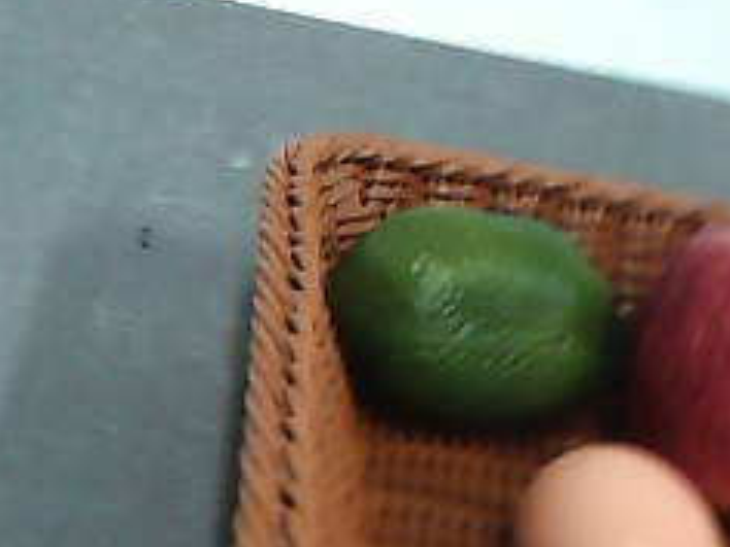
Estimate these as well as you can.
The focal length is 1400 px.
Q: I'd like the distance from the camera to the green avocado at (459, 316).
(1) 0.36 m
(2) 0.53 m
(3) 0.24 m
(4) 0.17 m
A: (1)
